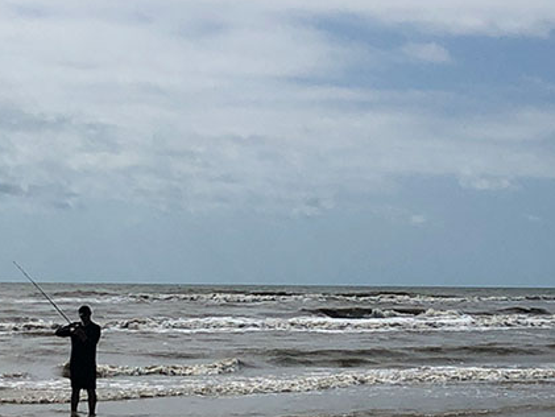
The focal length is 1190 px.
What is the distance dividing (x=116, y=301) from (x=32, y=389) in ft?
144

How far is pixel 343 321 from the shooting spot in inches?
1861

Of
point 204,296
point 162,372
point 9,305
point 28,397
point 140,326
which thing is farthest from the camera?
point 204,296

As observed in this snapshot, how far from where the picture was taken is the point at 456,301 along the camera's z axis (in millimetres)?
74070

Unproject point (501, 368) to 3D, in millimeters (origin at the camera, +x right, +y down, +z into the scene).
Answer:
(5005, 3580, 26348)

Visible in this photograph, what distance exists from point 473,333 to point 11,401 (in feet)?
77.5

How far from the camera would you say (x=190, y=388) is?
20.9m

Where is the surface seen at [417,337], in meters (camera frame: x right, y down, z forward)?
(4.38, 4.04, 37.12)

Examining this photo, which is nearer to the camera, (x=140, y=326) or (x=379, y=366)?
(x=379, y=366)

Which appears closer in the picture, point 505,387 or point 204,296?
point 505,387

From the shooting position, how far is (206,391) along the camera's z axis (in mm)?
20375

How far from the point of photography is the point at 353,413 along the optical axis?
699 inches

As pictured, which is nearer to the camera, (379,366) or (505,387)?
(505,387)

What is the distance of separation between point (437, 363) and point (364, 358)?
73.7 inches

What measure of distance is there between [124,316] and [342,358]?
68.7 ft

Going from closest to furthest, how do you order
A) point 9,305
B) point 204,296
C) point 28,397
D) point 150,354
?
point 28,397, point 150,354, point 9,305, point 204,296

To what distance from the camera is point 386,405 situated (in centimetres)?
1887

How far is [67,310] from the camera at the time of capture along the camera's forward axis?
58.9 m

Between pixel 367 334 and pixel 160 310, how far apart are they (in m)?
16.0

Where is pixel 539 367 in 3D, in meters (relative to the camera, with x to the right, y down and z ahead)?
(6.02, 3.65, 27.03)

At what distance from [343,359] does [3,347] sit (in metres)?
9.00

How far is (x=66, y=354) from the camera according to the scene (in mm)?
29195

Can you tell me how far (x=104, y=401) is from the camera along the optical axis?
62.4ft
